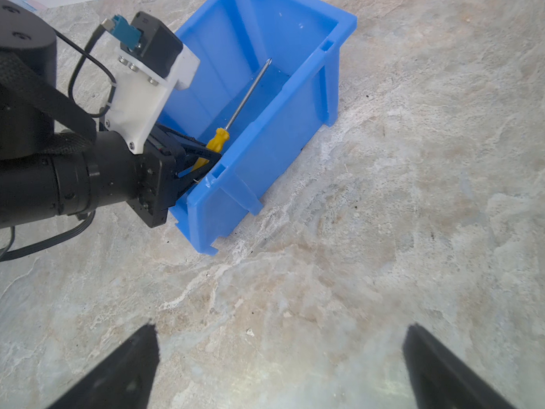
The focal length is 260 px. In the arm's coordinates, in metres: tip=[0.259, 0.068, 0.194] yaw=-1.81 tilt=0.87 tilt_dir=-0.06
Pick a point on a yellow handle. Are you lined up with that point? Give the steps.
Yellow handle: at (220, 139)
Going straight down, the gripper lands at: (320, 313)
Offset right in the image ≈ -0.101 m
Offset up in the image ≈ 0.174 m
Image right, in the arm's axes = (cos(yaw), sin(yaw)) = (cos(-1.81), sin(-1.81)) = (-0.237, -0.972)
Image up, in the arm's axes = (-sin(yaw), cos(yaw)) = (0.972, -0.237)
Move = offset right · image right + offset up · image up = -0.101 · (-0.237, -0.972) + 0.174 · (0.972, -0.237) = (0.193, 0.057) m
Goal = tip + move = (0.259, 0.068) + (0.193, 0.057) = (0.452, 0.125) m
Distance to move = √(0.193² + 0.057²) = 0.201 m
Lined up (within 0.02 m)? 0.201 ≥ 0.02, so no
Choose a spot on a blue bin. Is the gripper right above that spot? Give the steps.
Blue bin: at (258, 21)
Going straight down, the gripper lands at: (320, 313)
Offset right in the image ≈ -0.050 m
Offset up in the image ≈ 0.305 m
Image right, in the arm's axes = (cos(yaw), sin(yaw)) = (cos(-1.81), sin(-1.81)) = (-0.237, -0.972)
Image up, in the arm's axes = (-sin(yaw), cos(yaw)) = (0.972, -0.237)
Move = offset right · image right + offset up · image up = -0.050 · (-0.237, -0.972) + 0.305 · (0.972, -0.237) = (0.308, -0.024) m
Goal = tip + move = (0.259, 0.068) + (0.308, -0.024) = (0.567, 0.044) m
Distance to move = √(0.308² + (-0.024)²) = 0.309 m
Lined up (within 0.02 m)? 0.309 ≥ 0.02, so no
